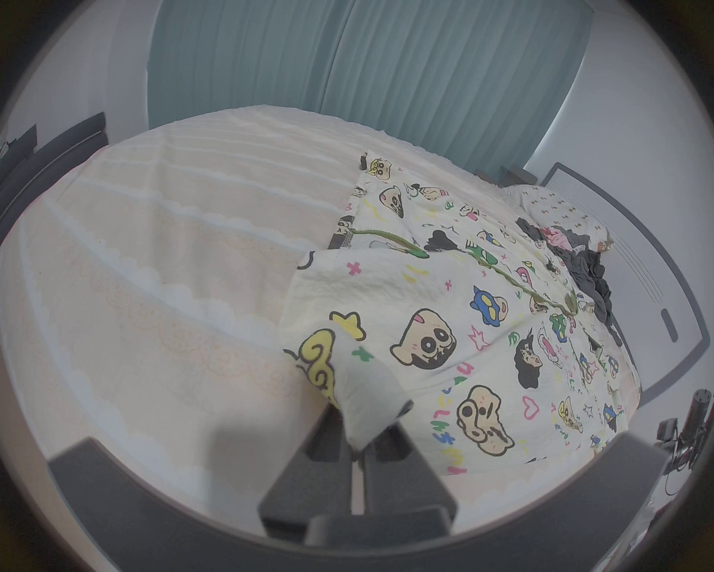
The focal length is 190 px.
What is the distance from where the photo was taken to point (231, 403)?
0.068 metres

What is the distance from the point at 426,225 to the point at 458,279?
0.323ft

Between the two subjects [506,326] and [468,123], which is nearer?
[506,326]

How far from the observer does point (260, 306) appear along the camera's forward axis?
0.102 meters

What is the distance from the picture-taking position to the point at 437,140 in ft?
3.760

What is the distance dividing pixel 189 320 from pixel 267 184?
0.584ft

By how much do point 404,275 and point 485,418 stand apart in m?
0.105

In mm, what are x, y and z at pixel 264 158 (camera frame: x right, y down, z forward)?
(-139, -196, 246)

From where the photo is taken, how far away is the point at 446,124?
1041 millimetres

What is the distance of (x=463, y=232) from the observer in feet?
0.779

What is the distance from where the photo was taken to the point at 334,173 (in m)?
0.264

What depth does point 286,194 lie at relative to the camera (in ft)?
0.633

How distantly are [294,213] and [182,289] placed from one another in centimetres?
11.7

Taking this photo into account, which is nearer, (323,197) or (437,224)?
(323,197)

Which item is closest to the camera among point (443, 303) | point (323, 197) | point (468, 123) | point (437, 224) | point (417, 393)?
point (417, 393)

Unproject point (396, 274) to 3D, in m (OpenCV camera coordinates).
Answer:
(0.025, -0.007, 0.118)

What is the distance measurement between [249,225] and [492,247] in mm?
303

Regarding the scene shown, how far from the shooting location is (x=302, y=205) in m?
0.187

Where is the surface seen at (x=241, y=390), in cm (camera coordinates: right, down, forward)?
(-5.1, 4.7, 7.3)

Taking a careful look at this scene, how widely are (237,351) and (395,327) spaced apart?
0.287ft

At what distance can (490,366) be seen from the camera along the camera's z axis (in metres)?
0.116

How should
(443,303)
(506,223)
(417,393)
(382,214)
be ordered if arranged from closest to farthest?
(417,393)
(443,303)
(382,214)
(506,223)

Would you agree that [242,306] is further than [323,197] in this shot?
No
